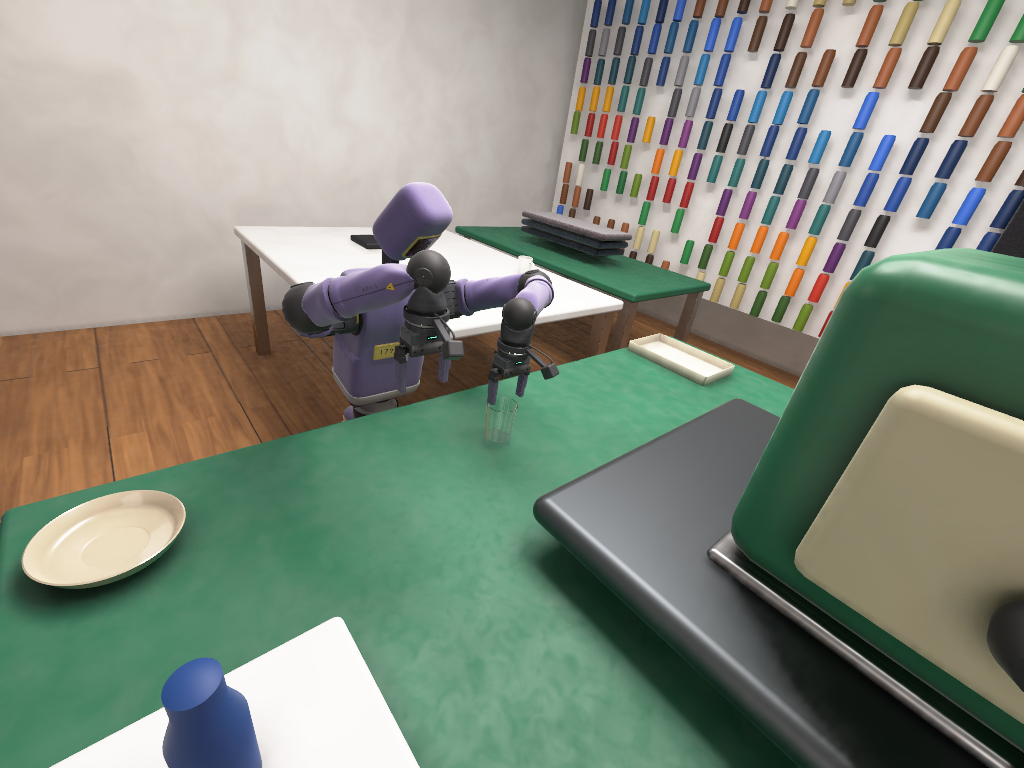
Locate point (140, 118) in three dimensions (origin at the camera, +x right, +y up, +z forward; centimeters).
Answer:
(-210.1, 150.1, 253.7)

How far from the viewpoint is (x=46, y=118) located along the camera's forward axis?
91.28 inches

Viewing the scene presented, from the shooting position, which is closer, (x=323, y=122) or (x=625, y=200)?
(x=323, y=122)

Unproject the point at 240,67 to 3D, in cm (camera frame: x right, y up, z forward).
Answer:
(-164.2, 191.5, 271.3)

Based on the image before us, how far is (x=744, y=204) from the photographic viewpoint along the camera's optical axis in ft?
10.317

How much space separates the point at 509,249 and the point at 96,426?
7.837 ft

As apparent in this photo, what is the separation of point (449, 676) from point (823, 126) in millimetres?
3620

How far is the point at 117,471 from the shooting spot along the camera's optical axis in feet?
5.883

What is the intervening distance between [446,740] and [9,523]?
0.698m

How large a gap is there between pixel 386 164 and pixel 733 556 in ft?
12.208

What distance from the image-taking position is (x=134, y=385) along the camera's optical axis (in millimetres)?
2325

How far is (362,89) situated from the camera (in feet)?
10.434

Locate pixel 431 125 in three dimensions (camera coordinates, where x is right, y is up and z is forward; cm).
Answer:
(-64.7, 207.7, 360.4)

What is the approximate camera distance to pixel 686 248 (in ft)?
11.555

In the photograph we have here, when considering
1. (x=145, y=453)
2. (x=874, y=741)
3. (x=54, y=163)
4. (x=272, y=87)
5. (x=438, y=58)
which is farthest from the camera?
(x=438, y=58)

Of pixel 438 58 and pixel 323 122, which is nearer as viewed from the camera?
pixel 323 122

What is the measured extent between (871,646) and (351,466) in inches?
32.02

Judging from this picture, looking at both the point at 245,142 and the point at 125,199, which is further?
the point at 245,142

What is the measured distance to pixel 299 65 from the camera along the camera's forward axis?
2.892 metres

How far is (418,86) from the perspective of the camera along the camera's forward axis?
11.192ft

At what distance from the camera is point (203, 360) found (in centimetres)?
264.3

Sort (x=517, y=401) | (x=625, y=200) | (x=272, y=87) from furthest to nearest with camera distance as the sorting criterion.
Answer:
(x=625, y=200) → (x=272, y=87) → (x=517, y=401)

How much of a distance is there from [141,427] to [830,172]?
13.387ft
